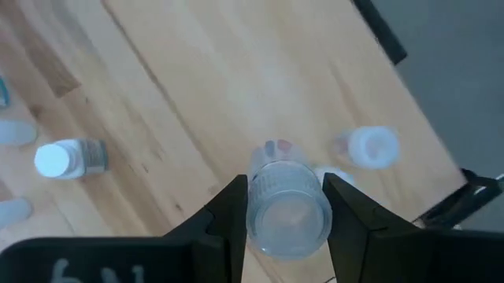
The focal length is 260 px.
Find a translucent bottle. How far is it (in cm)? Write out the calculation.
Location: (289, 212)
Edges: (249, 198), (327, 201)
Size in the image = √((327 − 249)² + (201 − 198)²) = 78 px
Real size ≈ 2.7 cm
Distance from the camera = focal length × real size / size in the image = 260 × 2.7 / 78 = 9.0 cm
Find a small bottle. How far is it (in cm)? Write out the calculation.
Location: (71, 158)
Edges: (71, 139), (71, 178)
Size in the image = 178 − 139 = 39 px
Real size ≈ 4.7 cm
Distance from the camera = focal length × real size / size in the image = 260 × 4.7 / 39 = 31.3 cm
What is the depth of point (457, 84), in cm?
107.7
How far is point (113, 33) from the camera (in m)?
0.37
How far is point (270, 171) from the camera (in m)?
0.10
